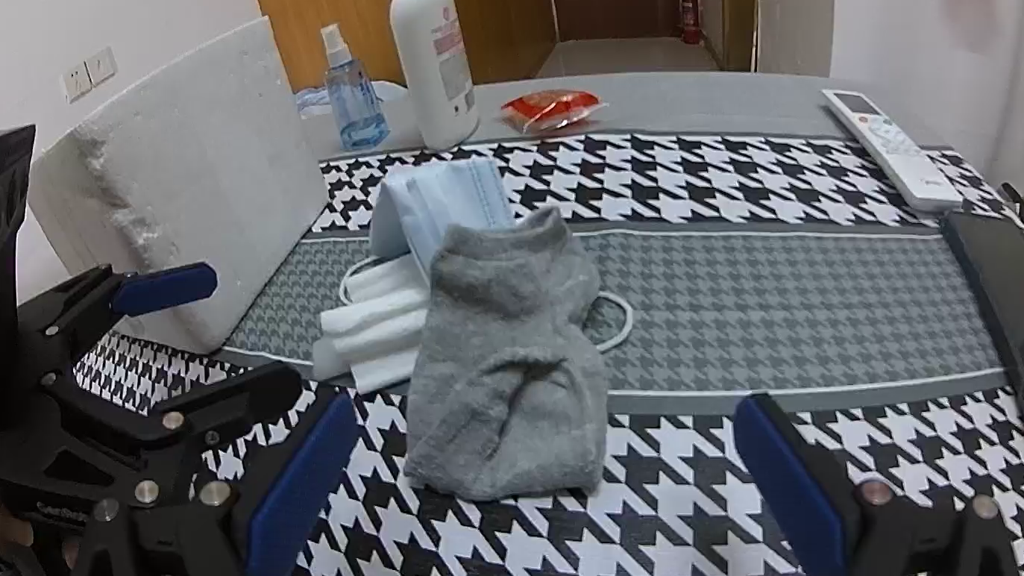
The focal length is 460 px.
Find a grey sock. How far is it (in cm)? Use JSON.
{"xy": [506, 352], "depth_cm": 15.4}
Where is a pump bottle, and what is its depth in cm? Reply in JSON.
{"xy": [435, 54], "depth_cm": 32.7}
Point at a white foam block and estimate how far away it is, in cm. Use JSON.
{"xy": [178, 197], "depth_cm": 19.1}
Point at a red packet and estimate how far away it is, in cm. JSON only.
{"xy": [553, 106], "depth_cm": 35.2}
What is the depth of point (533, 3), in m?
2.822
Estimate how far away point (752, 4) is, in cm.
211.5
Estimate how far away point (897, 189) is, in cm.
24.0
